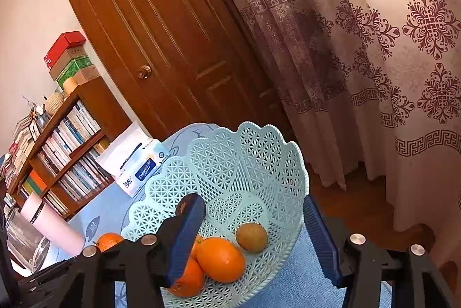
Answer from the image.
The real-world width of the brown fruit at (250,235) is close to 2.8 cm.
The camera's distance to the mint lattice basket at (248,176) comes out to 24.6 cm.
